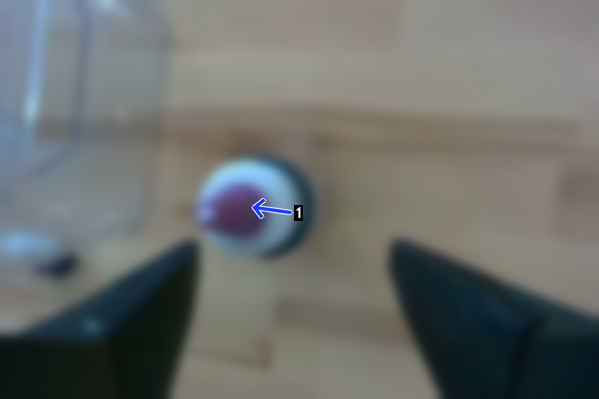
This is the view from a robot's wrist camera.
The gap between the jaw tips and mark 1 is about 1 inch.
